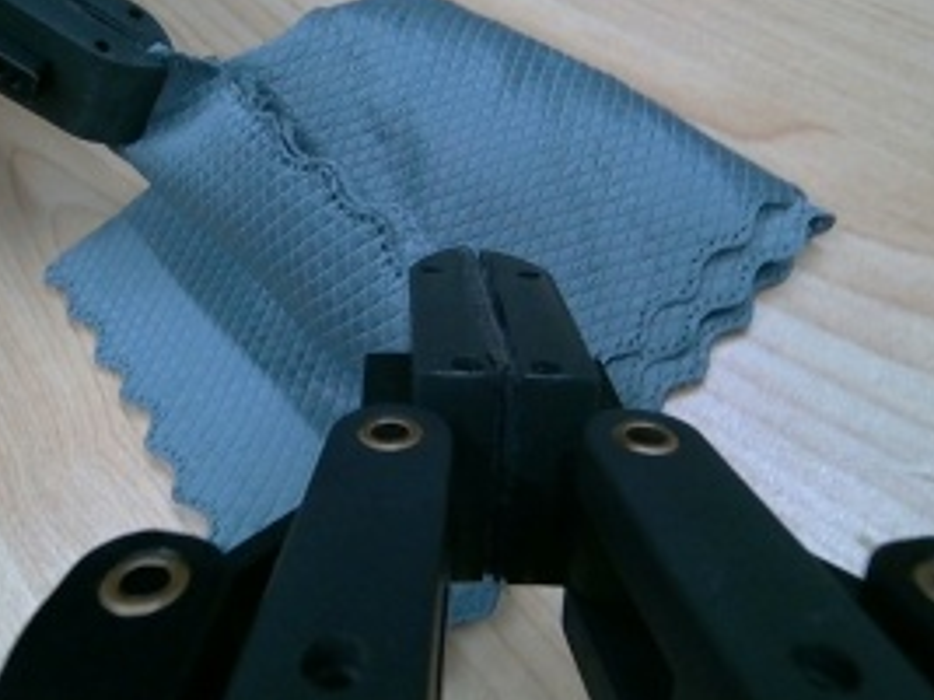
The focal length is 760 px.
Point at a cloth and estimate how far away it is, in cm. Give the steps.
Pixel: (400, 138)
Endpoints: (100, 333), (702, 136)
Span in pixels = sqrt((702 - 100)^2 + (333 - 136)^2) = 633 px
Real span ≈ 13.1 cm
Distance = focal length * real span / span in pixels = 760 * 13.1 / 633 = 15.7 cm
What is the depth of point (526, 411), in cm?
7.6
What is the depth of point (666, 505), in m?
0.06
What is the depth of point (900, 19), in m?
0.17
